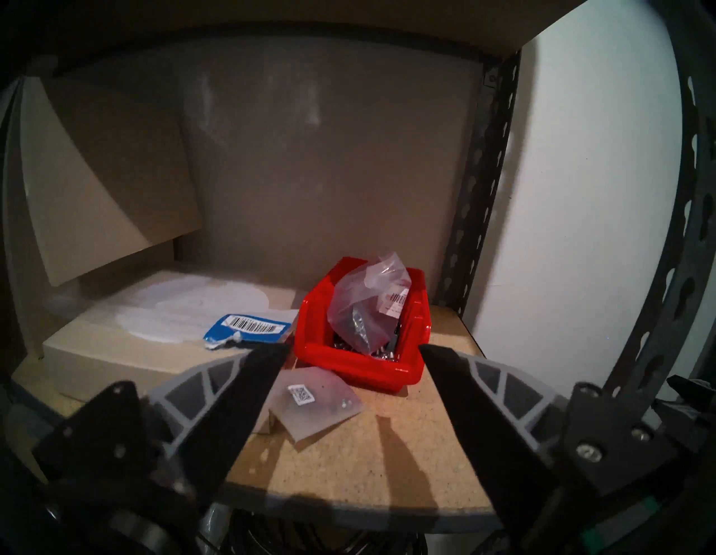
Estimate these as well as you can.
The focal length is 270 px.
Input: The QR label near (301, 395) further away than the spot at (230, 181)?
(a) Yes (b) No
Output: b
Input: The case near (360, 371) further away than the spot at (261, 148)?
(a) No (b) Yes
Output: a
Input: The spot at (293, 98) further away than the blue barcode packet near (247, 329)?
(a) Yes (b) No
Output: a
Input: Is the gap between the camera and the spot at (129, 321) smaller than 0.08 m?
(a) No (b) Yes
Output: a
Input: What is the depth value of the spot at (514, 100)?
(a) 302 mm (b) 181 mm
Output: a
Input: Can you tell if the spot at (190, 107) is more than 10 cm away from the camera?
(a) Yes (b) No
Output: a
